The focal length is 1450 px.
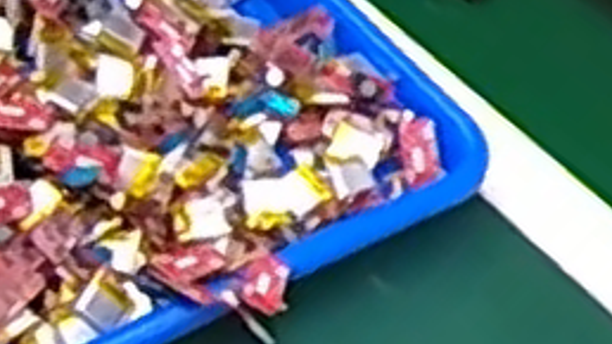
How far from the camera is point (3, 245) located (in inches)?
21.87

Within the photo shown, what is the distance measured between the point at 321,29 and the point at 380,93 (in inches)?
2.13

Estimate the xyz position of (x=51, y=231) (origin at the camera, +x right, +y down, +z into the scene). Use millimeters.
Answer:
(-97, 23, 551)

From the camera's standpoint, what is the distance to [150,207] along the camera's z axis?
0.572m

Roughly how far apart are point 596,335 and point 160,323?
183 mm

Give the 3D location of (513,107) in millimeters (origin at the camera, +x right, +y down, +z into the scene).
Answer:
(108, -33, 761)

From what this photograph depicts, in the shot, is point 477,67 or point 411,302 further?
point 477,67

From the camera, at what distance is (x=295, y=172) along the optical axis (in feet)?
1.981

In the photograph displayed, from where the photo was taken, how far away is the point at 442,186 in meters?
0.593

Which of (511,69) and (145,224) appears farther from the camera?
(511,69)

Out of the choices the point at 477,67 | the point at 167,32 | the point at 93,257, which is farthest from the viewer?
the point at 477,67

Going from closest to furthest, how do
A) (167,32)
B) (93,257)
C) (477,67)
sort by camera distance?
(93,257)
(167,32)
(477,67)

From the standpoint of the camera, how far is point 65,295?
54.7 centimetres

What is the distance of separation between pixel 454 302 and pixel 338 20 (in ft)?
0.473

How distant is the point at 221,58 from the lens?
0.643m

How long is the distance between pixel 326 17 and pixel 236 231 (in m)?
0.127

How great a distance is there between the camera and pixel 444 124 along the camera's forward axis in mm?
619

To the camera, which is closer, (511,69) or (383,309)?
(383,309)

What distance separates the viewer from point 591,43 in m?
0.753

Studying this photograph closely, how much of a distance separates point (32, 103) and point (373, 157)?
144mm

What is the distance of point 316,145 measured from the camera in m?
0.618

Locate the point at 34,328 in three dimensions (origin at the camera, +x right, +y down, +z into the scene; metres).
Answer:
(-0.102, 0.059, 0.546)

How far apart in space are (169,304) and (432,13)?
25.2 cm
